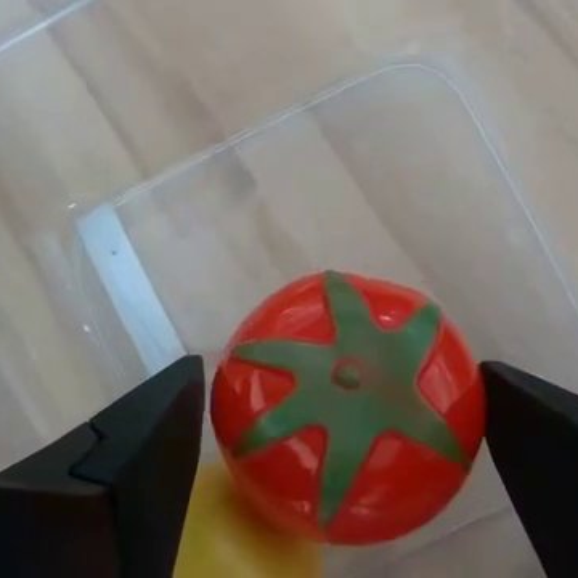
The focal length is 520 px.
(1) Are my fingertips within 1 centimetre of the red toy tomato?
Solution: Nope.
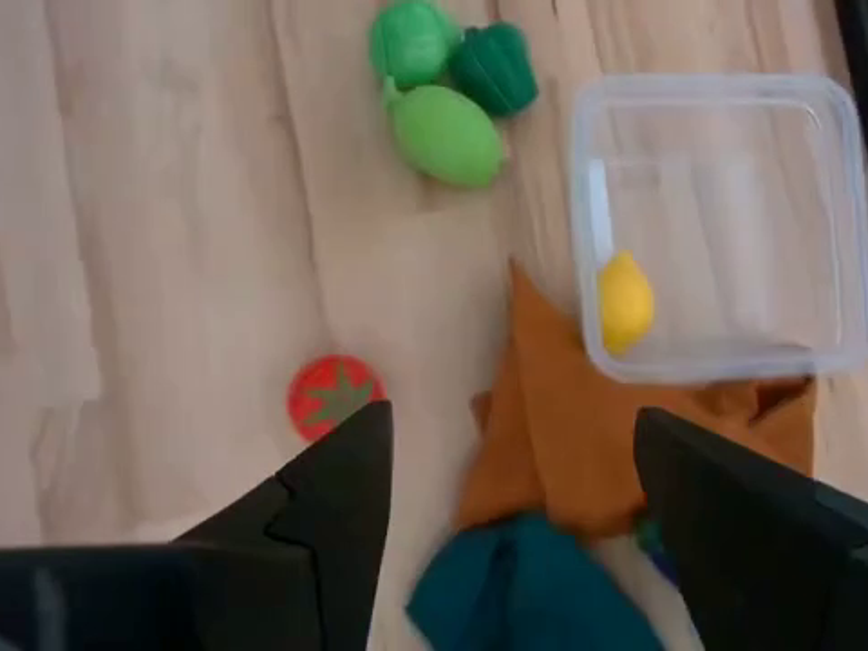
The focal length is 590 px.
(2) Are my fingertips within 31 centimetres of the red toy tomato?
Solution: Yep.
